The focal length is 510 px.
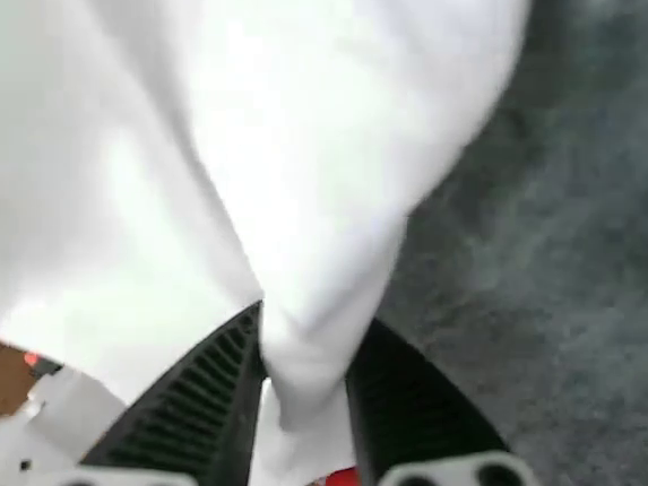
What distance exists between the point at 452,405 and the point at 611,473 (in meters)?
0.12

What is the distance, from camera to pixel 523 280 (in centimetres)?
13.2

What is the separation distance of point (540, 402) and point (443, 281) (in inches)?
2.23

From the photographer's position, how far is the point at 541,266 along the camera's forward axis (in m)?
0.13

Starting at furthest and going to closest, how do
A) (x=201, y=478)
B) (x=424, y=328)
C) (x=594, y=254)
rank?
(x=424, y=328) → (x=594, y=254) → (x=201, y=478)

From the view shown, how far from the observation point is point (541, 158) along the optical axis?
0.11 m

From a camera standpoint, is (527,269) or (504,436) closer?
(527,269)

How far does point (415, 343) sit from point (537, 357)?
37 millimetres

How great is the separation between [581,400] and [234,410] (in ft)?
0.37

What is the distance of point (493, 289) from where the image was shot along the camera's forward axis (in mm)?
138

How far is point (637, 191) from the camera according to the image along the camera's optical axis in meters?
0.10

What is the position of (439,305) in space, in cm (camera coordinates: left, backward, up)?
(-3.4, -15.1, -1.8)

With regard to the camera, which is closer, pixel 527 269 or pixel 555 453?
pixel 527 269

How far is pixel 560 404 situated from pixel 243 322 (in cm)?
10.5

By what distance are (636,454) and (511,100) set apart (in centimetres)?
12.9

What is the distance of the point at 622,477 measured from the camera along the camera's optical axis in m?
0.17

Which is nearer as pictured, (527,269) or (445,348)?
(527,269)

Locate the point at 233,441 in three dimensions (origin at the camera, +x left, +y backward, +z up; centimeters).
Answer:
(1.6, -9.0, -3.5)

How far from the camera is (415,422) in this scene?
90mm

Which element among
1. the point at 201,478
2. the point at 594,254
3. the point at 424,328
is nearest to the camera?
the point at 201,478

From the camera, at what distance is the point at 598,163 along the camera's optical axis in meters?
0.10

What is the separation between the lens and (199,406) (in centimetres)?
9.3

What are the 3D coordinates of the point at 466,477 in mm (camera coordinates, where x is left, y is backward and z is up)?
(-21, -76, -35)
